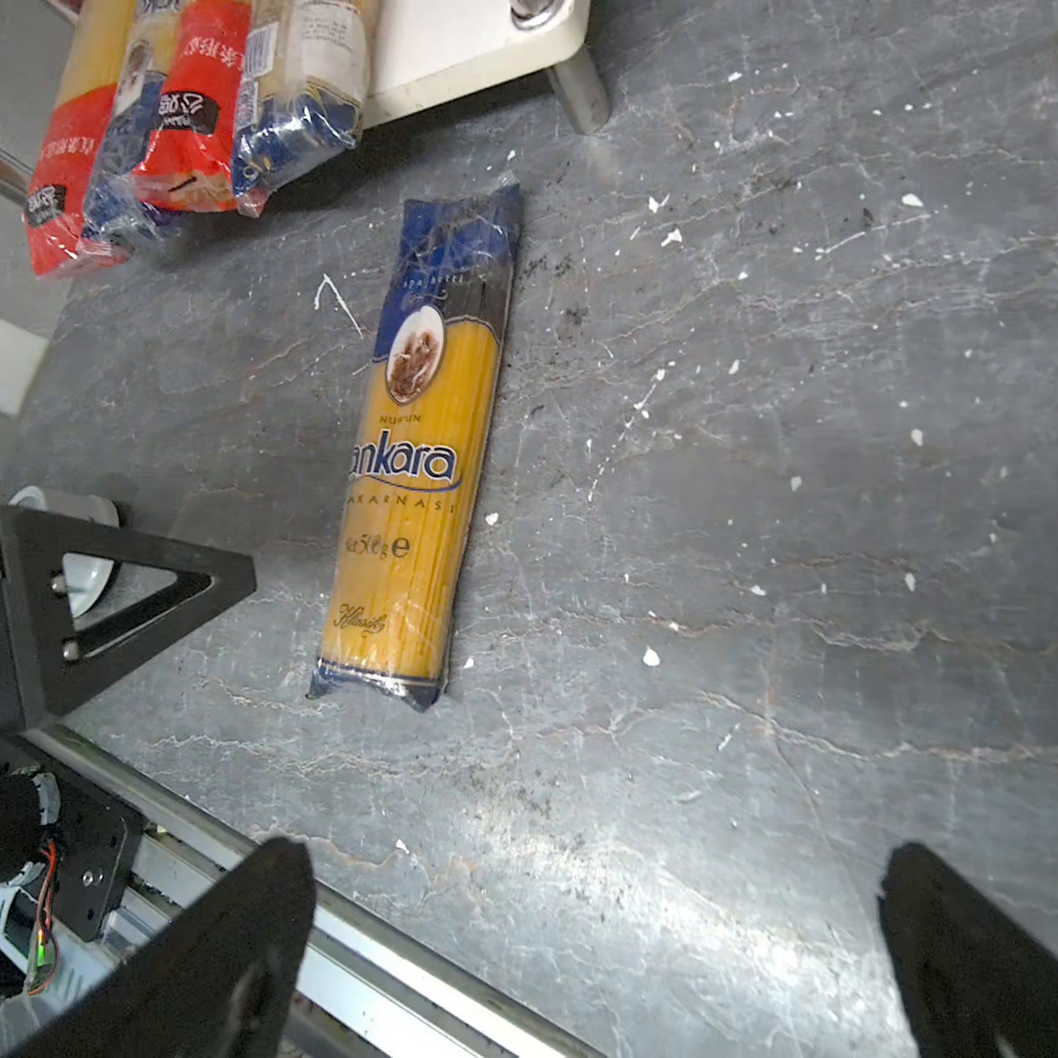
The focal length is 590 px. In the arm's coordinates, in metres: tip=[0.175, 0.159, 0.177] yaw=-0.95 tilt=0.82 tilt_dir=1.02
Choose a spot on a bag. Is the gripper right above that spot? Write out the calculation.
Bag: at (418, 453)
Spot straight below the gripper: (751, 765)
Gap right in the image ≈ -0.153 m
Gap up in the image ≈ 0.143 m
Image right, in the arm's axes = (cos(yaw), sin(yaw)) = (cos(-0.95), sin(-0.95)) = (0.582, -0.813)
Image up, in the arm's axes = (-sin(yaw), cos(yaw)) = (0.813, 0.582)
Move = gap right × image right + gap up × image up = -0.153 × (0.582, -0.813) + 0.143 × (0.813, 0.582) = (0.027, 0.208) m
New position = tip + move = (0.175, 0.159) + (0.027, 0.208) = (0.202, 0.367) m
Length of the move = √(0.027² + 0.208²) = 0.210 m
Lined up (within 0.02 m)? 0.210 ≥ 0.02, so no
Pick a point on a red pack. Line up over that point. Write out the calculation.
Red pack: at (183, 178)
Spot straight below the gripper: (751, 765)
Gap right in the image ≈ -0.279 m
Gap up in the image ≈ 0.298 m
Image right, in the arm's axes = (cos(yaw), sin(yaw)) = (cos(-0.95), sin(-0.95)) = (0.582, -0.813)
Image up, in the arm's axes = (-sin(yaw), cos(yaw)) = (0.813, 0.582)
Move = gap right × image right + gap up × image up = -0.279 × (0.582, -0.813) + 0.298 × (0.813, 0.582) = (0.080, 0.400) m
New position = tip + move = (0.175, 0.159) + (0.080, 0.400) = (0.255, 0.559) m
Length of the move = √(0.080² + 0.400²) = 0.408 m
Lined up before the move (within 0.02 m)? 0.408 ≥ 0.02, so no
